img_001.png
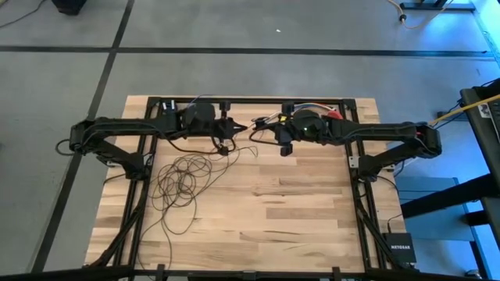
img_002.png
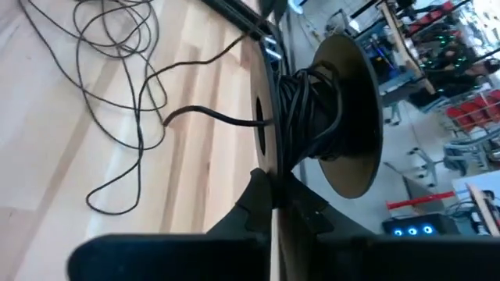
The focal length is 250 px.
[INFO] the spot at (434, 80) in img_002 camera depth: 10 feet.
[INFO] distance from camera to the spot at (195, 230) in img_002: 1 foot.
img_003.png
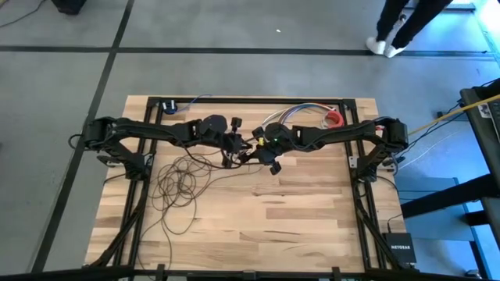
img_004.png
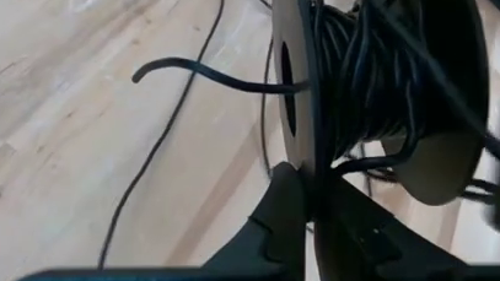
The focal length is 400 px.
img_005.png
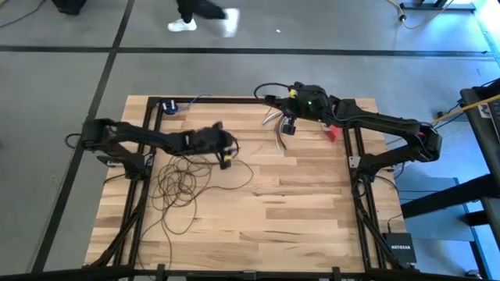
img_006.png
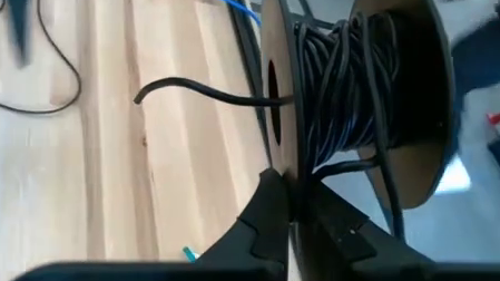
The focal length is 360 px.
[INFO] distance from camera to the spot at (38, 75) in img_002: 1 foot.
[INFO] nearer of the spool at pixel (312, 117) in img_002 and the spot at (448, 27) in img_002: The spool at pixel (312, 117) in img_002.
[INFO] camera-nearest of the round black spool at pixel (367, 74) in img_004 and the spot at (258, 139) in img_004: The round black spool at pixel (367, 74) in img_004.
